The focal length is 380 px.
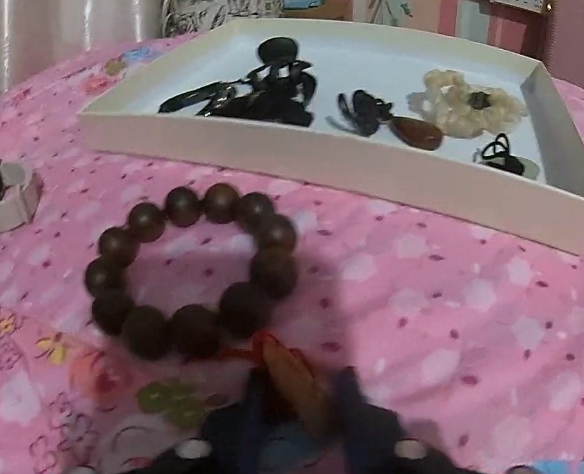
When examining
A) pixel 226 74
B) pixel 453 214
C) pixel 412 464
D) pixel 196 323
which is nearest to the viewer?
pixel 412 464

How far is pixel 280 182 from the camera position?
0.204 m

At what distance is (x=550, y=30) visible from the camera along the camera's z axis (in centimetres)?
64.7

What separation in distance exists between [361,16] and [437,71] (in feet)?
2.845

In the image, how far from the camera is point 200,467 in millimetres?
67

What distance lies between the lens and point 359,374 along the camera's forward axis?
0.122 m

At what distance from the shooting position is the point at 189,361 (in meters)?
0.128

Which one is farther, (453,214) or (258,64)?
(258,64)

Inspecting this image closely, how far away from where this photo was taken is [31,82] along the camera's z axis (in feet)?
1.427

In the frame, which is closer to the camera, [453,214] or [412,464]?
[412,464]

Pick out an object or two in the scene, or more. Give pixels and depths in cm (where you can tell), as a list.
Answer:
- wooden bead bracelet (191,276)
- amber-brown charm (295,380): 11.0 cm
- brown teardrop pendant (415,133): 22.3 cm

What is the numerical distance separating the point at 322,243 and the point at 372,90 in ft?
0.583

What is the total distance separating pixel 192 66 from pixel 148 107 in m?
0.079

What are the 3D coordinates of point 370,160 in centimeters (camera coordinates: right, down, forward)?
(3.7, -3.7, 17.5)

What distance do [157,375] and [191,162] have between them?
0.138 meters

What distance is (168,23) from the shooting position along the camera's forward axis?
673 mm

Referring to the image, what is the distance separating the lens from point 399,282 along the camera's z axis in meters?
0.150

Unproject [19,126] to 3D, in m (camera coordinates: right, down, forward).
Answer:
(-0.281, -0.124, 0.309)
